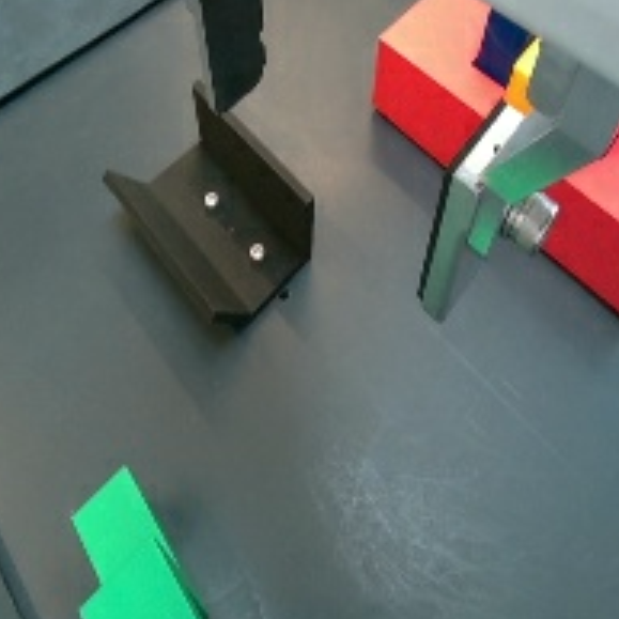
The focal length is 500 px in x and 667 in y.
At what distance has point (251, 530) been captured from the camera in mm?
285

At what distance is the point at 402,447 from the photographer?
12.02 inches

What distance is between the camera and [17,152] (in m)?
0.40

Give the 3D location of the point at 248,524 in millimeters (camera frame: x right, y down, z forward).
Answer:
(-34, 91, 287)

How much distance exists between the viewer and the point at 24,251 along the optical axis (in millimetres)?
359

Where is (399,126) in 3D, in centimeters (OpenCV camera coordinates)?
(7.4, -11.3, 40.8)

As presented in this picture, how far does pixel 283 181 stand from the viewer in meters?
0.33

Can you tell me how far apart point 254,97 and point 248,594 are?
0.972ft

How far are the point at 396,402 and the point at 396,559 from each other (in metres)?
0.07

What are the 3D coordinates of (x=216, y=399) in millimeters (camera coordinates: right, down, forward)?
(-58, 42, 316)

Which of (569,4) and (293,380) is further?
(293,380)

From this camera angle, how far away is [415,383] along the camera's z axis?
0.32 meters

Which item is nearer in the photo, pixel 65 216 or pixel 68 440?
pixel 68 440

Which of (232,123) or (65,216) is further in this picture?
(65,216)

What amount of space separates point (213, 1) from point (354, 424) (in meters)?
0.21

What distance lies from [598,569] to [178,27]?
458 mm

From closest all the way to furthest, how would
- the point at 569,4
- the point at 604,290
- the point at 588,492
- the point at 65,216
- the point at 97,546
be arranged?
1. the point at 569,4
2. the point at 97,546
3. the point at 588,492
4. the point at 604,290
5. the point at 65,216

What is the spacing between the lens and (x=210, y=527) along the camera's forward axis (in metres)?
0.28

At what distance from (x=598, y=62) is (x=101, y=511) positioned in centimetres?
24.7

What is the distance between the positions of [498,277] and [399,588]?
17.5 cm

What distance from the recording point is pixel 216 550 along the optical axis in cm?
28.1

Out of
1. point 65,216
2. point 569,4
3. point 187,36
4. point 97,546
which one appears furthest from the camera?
point 187,36

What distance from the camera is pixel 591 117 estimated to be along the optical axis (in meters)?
0.08
